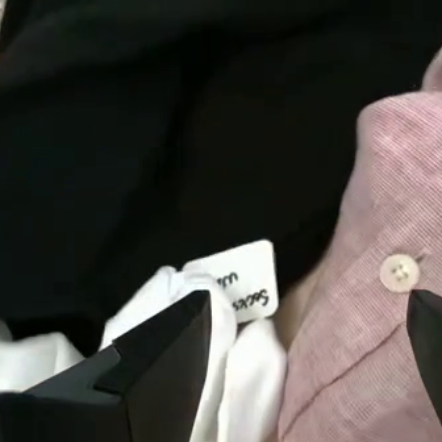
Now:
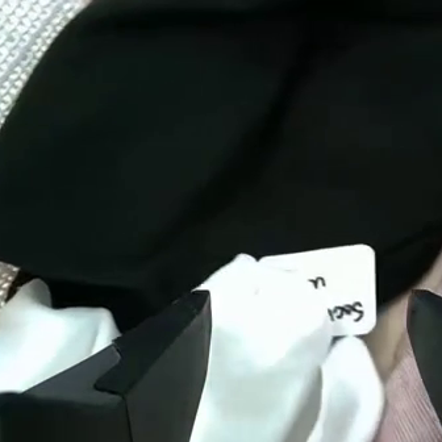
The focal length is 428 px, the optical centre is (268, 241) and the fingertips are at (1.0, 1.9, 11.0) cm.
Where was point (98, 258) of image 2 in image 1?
[41, 295]
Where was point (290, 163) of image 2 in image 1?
[189, 182]
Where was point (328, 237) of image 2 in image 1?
[232, 238]
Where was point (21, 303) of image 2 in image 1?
out of view
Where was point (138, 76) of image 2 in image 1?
[43, 134]
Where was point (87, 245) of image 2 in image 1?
[29, 286]
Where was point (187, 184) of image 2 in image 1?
[106, 216]
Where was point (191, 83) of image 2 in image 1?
[91, 131]
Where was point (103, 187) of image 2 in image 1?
[33, 234]
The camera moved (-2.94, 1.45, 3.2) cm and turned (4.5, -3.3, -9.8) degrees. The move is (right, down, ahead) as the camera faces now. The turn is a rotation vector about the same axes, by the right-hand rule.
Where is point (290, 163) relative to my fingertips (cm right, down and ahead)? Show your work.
Match in image 1: (189, 182)
Lens distortion: small
Corrected for the turn = (189, 182) rotated by (-4.5, 3.3, 9.8) degrees = (223, 206)
Disparity in x = 223 - 290 = -67 px
Pixels from centre = 223 - 268 = -45 px
Depth = (focal length * move right - pixels from centre * move ahead) / disparity = (428 * (-2.94) - (-45) * 3.2) / (-67) = (-1258.32 - (-144)) / (-67) = -1114.32 / (-67) = 16.6 cm
Right of the camera = (x - centre x) * depth / focal length = (290 - 268) * 16.6 / 428 = 0.9 cm
Down from the camera = (y - centre y) * depth / focal length = (163 - 241) * 16.6 / 428 = -3.0 cm
Offset = (right, down, depth) - fingertips = (0.9, -3.0, 16.6) - (1.0, 1.9, 11.0) = (-0.1, -4.9, 5.6) cm
Is that point where the fingertips would close? no
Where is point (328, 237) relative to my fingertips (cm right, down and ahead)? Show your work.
Match in image 1: (232, 238)
Lens distortion: small
Corrected for the turn = (232, 238) rotated by (-4.5, 3.3, 9.8) degrees = (255, 267)
Disparity in x = 255 - 328 = -73 px
Pixels from centre = 255 - 268 = -13 px
Depth = (focal length * move right - pixels from centre * move ahead) / disparity = (428 * (-2.94) - (-13) * 3.2) / (-73) = (-1258.32 - (-41.6)) / (-73) = -1216.72 / (-73) = 16.7 cm
Right of the camera = (x - centre x) * depth / focal length = (328 - 268) * 16.7 / 428 = 2.3 cm
Down from the camera = (y - centre y) * depth / focal length = (237 - 241) * 16.7 / 428 = -0.2 cm
Offset = (right, down, depth) - fingertips = (2.3, -0.2, 16.7) - (1.0, 1.9, 11.0) = (1.3, -2.1, 5.7) cm
Is that point where the fingertips would close? no
